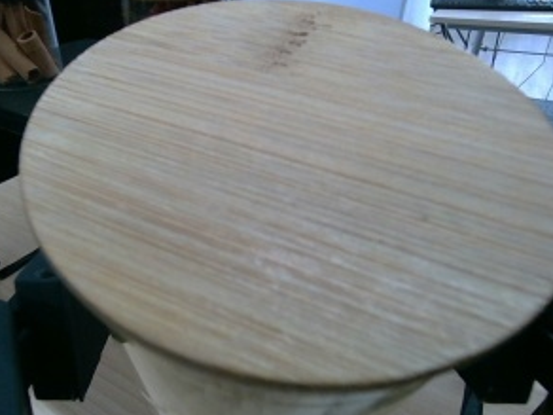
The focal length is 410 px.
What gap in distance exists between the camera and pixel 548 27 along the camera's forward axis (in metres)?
1.262

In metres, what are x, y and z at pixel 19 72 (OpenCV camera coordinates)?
(-0.194, -0.102, 0.287)

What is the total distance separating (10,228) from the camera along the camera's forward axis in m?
0.492

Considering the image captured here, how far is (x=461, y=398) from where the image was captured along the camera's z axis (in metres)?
0.349

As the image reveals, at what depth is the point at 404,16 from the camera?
162.8cm

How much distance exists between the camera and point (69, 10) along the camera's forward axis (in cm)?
134.5

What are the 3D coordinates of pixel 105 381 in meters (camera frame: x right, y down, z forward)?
(-0.144, 0.147, 0.330)

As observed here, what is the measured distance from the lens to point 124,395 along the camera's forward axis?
1.056ft

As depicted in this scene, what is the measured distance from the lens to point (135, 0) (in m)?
0.215

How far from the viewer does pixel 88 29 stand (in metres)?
1.420

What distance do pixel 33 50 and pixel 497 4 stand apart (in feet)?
5.242

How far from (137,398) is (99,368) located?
0.154ft

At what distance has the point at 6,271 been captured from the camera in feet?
1.379

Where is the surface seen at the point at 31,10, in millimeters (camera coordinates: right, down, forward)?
(-180, -146, 280)

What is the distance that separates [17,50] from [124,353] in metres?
0.264
